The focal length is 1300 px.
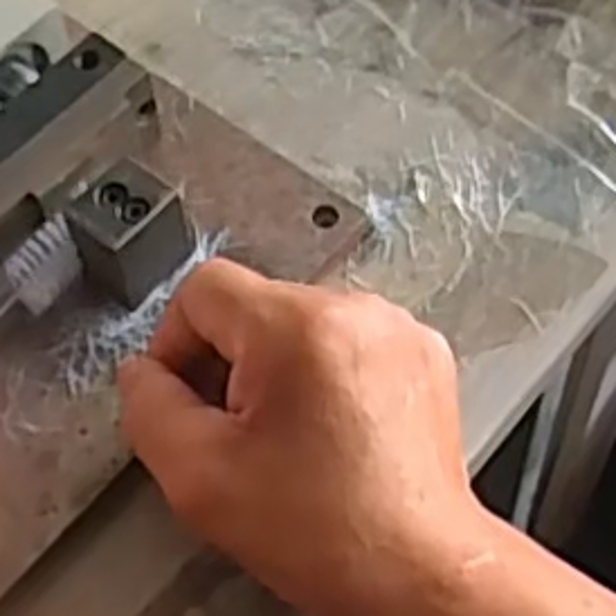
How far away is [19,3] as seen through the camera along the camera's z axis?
47.2 cm

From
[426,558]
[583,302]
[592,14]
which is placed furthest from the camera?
[592,14]

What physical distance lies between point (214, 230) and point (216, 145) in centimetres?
3.8

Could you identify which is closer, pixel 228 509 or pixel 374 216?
pixel 228 509

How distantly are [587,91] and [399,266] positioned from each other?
4.14 inches

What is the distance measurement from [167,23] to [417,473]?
0.814 ft

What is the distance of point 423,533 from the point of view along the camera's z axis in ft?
1.17

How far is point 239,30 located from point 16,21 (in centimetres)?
9.8

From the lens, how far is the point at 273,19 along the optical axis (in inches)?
20.96

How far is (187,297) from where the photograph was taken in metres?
0.39

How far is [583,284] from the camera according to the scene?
458 mm

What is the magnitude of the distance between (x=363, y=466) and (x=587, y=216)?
0.16 m

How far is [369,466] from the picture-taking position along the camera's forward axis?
358 millimetres

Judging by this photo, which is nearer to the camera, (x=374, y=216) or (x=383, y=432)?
(x=383, y=432)

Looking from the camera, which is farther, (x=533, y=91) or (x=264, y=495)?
(x=533, y=91)

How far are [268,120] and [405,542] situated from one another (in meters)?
0.21

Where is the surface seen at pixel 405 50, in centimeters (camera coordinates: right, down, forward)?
(3.9, -10.3, 51.8)

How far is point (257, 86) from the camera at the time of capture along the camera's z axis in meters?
0.52

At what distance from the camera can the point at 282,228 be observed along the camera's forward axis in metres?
0.46

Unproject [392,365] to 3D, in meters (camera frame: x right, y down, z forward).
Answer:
(0.025, 0.017, 0.377)

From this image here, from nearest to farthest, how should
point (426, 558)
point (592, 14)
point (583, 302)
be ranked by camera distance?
1. point (426, 558)
2. point (583, 302)
3. point (592, 14)

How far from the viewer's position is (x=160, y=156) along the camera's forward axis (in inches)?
19.04

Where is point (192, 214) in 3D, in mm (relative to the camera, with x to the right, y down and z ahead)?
(-41, -34, 469)
